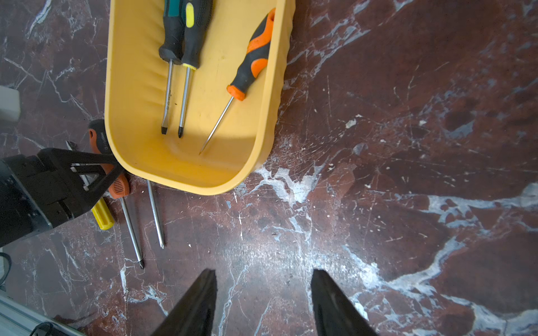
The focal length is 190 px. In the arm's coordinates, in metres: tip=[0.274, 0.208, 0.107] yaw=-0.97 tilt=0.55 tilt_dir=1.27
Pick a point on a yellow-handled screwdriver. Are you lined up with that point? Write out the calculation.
Yellow-handled screwdriver: at (101, 216)
Spot straight below the gripper: (299, 219)
Offset right in the picture ≈ -0.277 m
Offset up in the picture ≈ -0.022 m
Picture right, in the arm's axes = (cos(yaw), sin(yaw)) = (cos(-0.97), sin(-0.97)) = (0.565, -0.825)
Picture up, in the arm's axes = (-sin(yaw), cos(yaw)) = (0.825, 0.565)
Move = offset right × picture right + offset up × picture up = -0.277 × (0.565, -0.825) + (-0.022) × (0.825, 0.565) = (-0.175, 0.216) m
Goal = tip + move = (0.274, 0.208) + (-0.175, 0.216) = (0.099, 0.424) m
Length of the move = √((-0.175)² + 0.216²) = 0.278 m
Lined up (within 0.02 m)? 0.278 ≥ 0.02, so no
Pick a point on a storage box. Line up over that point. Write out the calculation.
Storage box: at (136, 87)
Spot straight below the gripper: (299, 219)
Offset right in the picture ≈ -0.162 m
Offset up in the picture ≈ 0.124 m
Picture right, in the arm's axes = (cos(yaw), sin(yaw)) = (cos(-0.97), sin(-0.97)) = (0.565, -0.825)
Picture up, in the arm's axes = (-sin(yaw), cos(yaw)) = (0.825, 0.565)
Move = offset right × picture right + offset up × picture up = -0.162 × (0.565, -0.825) + 0.124 × (0.825, 0.565) = (0.011, 0.204) m
Goal = tip + move = (0.274, 0.208) + (0.011, 0.204) = (0.285, 0.412) m
Length of the move = √(0.011² + 0.204²) = 0.204 m
Lined up already (within 0.02 m)? 0.204 ≥ 0.02, so no
